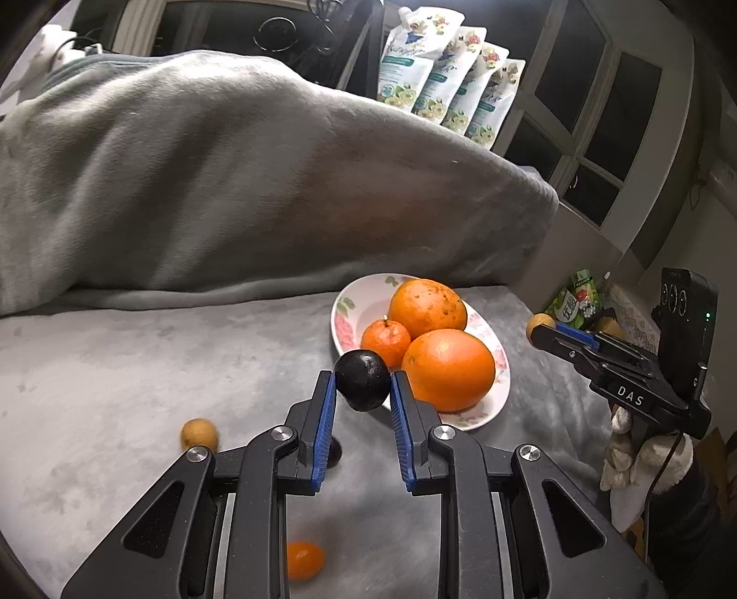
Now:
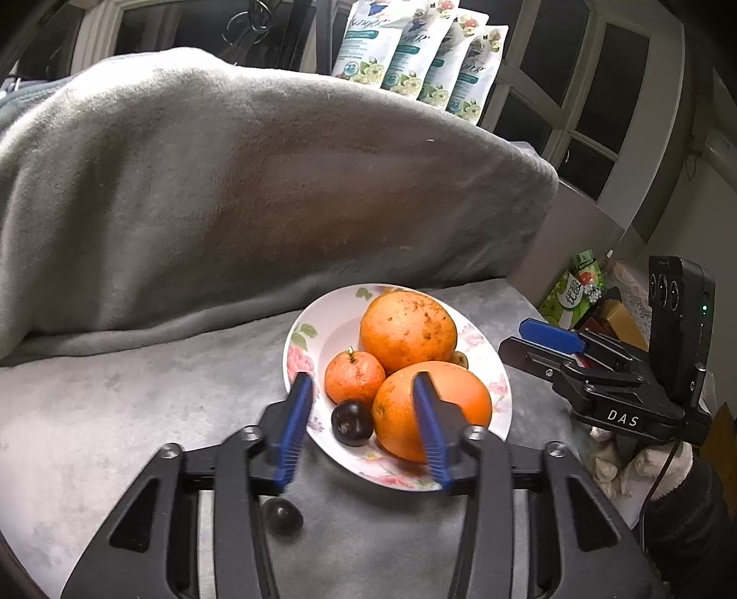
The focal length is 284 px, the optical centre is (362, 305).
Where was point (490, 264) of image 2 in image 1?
[494, 271]
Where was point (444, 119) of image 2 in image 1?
[466, 145]
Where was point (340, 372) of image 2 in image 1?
[376, 333]
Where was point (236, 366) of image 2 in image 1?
[284, 328]
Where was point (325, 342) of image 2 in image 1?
[362, 313]
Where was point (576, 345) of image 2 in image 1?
moved
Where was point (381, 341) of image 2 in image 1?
[409, 313]
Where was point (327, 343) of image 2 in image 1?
[363, 314]
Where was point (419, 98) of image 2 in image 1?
[443, 122]
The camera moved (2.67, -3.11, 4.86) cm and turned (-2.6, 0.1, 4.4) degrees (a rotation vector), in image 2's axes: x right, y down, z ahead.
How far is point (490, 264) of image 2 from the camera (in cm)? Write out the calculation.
In image 1: (494, 271)
Lens distortion: too large to triangulate
Depth: about 35.9 cm
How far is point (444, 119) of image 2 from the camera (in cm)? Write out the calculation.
In image 1: (466, 145)
Lens distortion: too large to triangulate
Depth: about 18.8 cm
